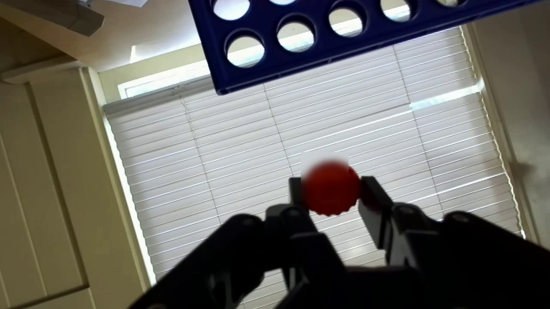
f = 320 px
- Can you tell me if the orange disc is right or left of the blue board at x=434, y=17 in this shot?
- Left.
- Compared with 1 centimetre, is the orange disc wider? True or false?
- True.
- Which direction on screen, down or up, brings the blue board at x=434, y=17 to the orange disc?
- Down.
